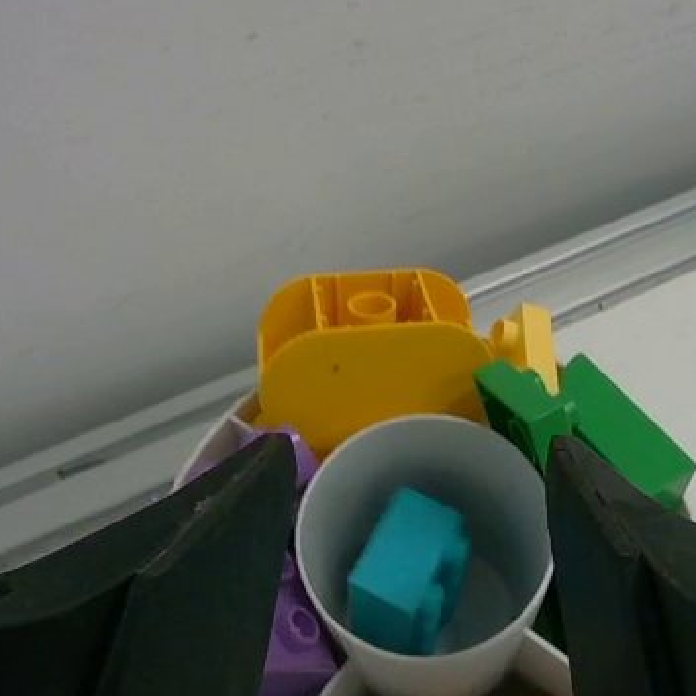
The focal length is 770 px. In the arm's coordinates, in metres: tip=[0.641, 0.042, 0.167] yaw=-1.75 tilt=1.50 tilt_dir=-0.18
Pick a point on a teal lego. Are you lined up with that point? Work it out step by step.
Teal lego: at (404, 581)
Going straight down, the gripper lands at: (425, 543)
Gap right in the picture ~ -0.005 m
Gap up in the picture ~ -0.010 m
Picture right, in the arm's axes = (cos(yaw), sin(yaw)) = (cos(-1.75), sin(-1.75)) = (-0.178, -0.984)
Picture up, in the arm's axes = (-sin(yaw), cos(yaw)) = (0.984, -0.178)
Move = gap right * picture right + gap up * picture up = -0.005 * (-0.178, -0.984) + (-0.010) * (0.984, -0.178) = (-0.009, 0.007) m
Target = tip + move = (0.641, 0.042) + (-0.009, 0.007) = (0.632, 0.049) m
Length of the move = sqrt((-0.009)**2 + 0.007**2) = 0.011 m
Lined up (within 0.02 m)? 0.011 < 0.02, so yes
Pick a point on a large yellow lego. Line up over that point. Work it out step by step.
Large yellow lego: at (359, 348)
Going straight down, the gripper lands at: (425, 543)
Gap right in the picture ~ -0.016 m
Gap up in the picture ~ 0.043 m
Picture right, in the arm's axes = (cos(yaw), sin(yaw)) = (cos(-1.75), sin(-1.75)) = (-0.178, -0.984)
Picture up, in the arm's axes = (-sin(yaw), cos(yaw)) = (0.984, -0.178)
Move = gap right * picture right + gap up * picture up = -0.016 * (-0.178, -0.984) + 0.043 * (0.984, -0.178) = (0.045, 0.008) m
Target = tip + move = (0.641, 0.042) + (0.045, 0.008) = (0.686, 0.050) m
Length of the move = sqrt(0.045**2 + 0.008**2) = 0.046 m
Lined up before the move (within 0.02 m)? 0.046 >= 0.02, so no
